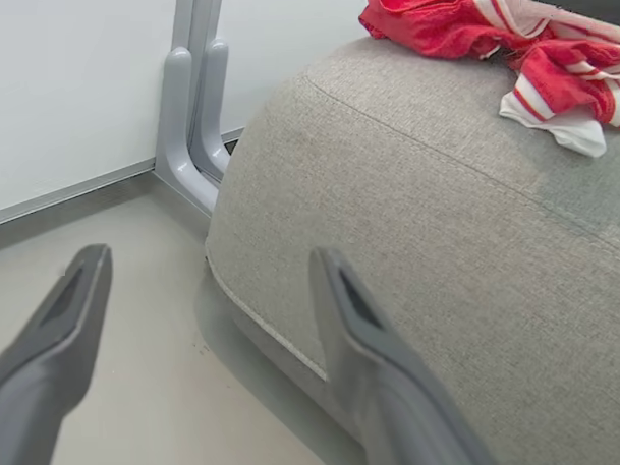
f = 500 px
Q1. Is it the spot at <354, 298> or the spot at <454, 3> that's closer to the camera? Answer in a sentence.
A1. Looking at the spot at <354, 298> and the spot at <454, 3>, the camera sits closer to the spot at <354, 298>.

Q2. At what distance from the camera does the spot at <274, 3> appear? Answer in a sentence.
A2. Measured from the camera, the spot at <274, 3> is 73.8 cm away.

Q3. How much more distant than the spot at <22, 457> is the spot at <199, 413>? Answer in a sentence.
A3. Seen from the camera, the spot at <199, 413> lies further off than the spot at <22, 457> by about 45.1 cm.

